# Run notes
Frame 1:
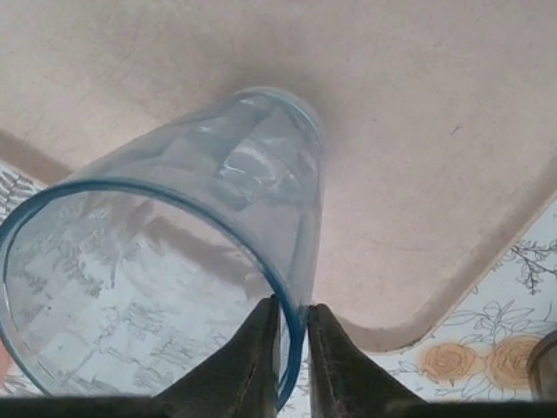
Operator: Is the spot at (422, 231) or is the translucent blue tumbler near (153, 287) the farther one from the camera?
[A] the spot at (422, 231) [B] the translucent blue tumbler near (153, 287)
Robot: A
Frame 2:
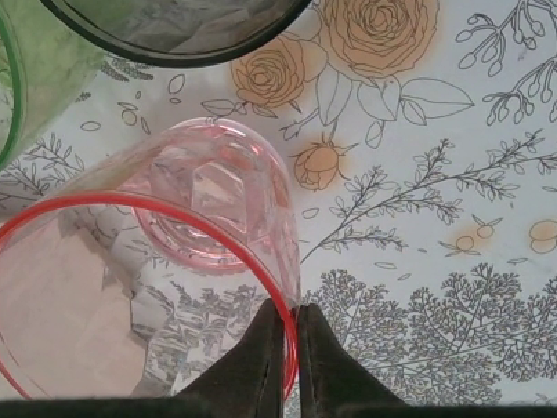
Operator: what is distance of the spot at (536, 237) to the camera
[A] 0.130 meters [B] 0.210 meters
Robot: B
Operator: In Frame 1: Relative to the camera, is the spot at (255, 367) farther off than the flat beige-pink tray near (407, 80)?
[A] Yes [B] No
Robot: B
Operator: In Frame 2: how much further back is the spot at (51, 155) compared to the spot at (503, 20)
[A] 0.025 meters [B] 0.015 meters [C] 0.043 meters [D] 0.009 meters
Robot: C
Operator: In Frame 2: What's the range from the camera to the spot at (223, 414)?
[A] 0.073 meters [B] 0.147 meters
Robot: A
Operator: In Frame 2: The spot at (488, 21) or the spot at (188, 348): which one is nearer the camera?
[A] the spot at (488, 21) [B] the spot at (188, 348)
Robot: A
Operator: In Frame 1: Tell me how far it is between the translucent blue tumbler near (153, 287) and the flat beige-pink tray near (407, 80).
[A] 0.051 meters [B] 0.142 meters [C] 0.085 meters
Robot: B
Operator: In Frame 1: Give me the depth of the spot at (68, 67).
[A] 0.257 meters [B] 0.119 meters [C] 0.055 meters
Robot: A
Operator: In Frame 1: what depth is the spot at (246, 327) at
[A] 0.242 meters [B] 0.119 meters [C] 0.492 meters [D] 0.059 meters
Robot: B
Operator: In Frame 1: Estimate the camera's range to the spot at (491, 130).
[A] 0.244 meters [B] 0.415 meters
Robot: A
